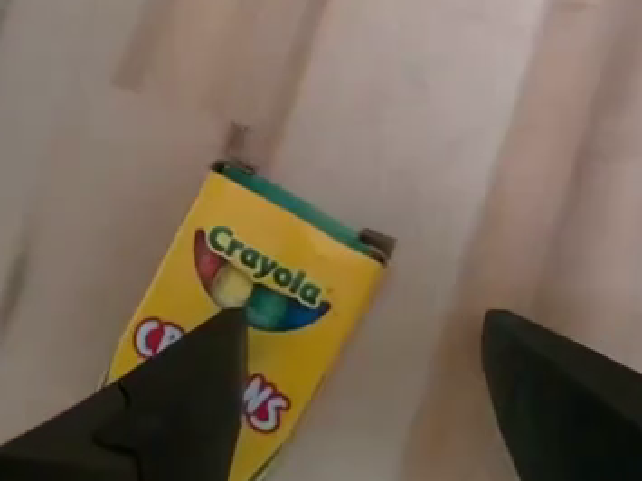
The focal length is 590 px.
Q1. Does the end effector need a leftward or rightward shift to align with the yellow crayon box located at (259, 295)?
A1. I'd say left.

